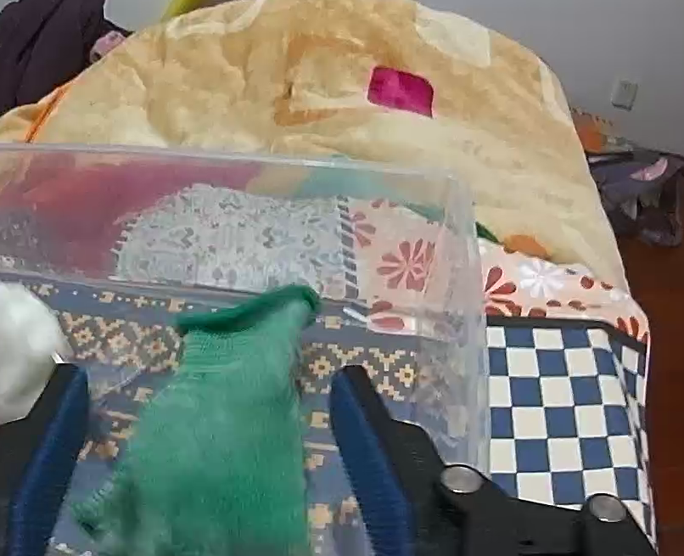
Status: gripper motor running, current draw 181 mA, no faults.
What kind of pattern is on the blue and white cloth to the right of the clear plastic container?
a checkered pattern
i need the depth for the green knitted glove at (x=221, y=452)
Round it.
0.16 m.
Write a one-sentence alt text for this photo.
A gripper reaches toward a green knitted item by a clear plastic box, with patterned fabrics and a yellowish blanket behind.
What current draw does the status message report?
181 mA
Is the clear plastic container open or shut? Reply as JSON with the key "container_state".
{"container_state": "open"}
